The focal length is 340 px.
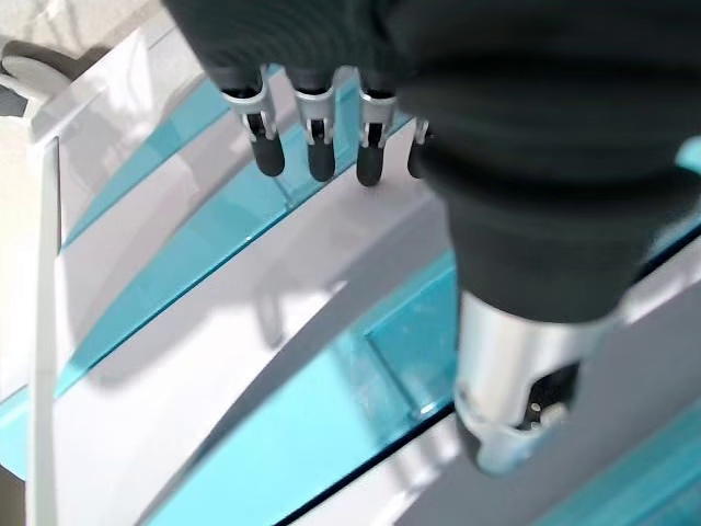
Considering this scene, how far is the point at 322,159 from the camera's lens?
0.156m
